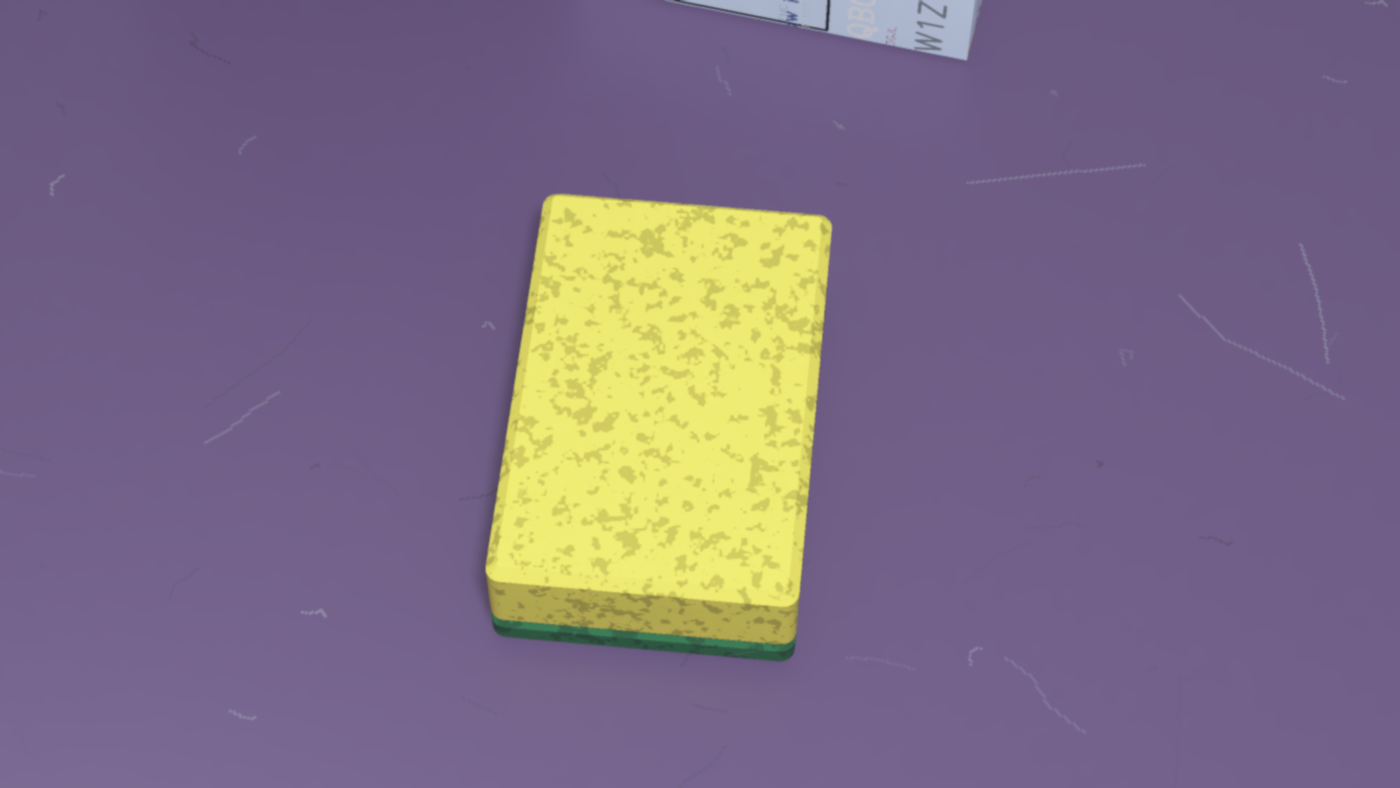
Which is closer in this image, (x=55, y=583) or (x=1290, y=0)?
(x=55, y=583)

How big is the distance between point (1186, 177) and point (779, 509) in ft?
0.432

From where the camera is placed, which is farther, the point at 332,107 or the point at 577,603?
the point at 332,107

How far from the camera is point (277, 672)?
52.1 centimetres

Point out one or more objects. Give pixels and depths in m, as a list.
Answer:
- sponge (662, 429): 0.522 m

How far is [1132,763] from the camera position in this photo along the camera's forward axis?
1.681 ft

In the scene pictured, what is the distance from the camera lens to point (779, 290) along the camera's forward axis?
539 millimetres

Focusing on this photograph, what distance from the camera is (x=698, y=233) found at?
1.791 ft

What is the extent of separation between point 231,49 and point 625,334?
0.128 metres

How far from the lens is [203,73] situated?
1.964 ft

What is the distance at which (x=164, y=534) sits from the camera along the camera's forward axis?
0.537m

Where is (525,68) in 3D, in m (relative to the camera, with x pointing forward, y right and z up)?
(0.600, -0.038, 0.070)

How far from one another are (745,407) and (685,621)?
4.3cm

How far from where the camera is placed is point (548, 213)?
549 millimetres

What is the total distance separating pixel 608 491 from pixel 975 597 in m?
0.074

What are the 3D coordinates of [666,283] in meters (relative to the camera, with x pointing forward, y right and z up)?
(0.539, -0.006, 0.021)

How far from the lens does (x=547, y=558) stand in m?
0.507

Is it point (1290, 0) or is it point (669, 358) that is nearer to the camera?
point (669, 358)
